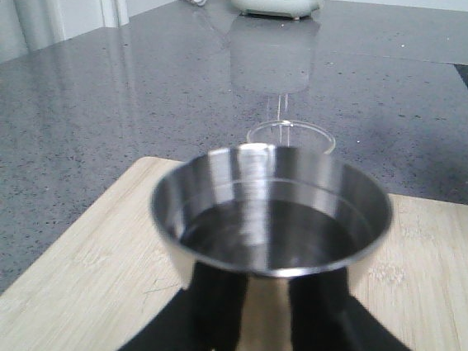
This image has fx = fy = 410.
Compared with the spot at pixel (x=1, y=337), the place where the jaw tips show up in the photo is higher.
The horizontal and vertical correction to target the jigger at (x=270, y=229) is 0.1 inches right and 0.9 inches up.
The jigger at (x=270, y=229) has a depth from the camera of 4.2 inches.
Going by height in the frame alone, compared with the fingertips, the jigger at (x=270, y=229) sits higher.
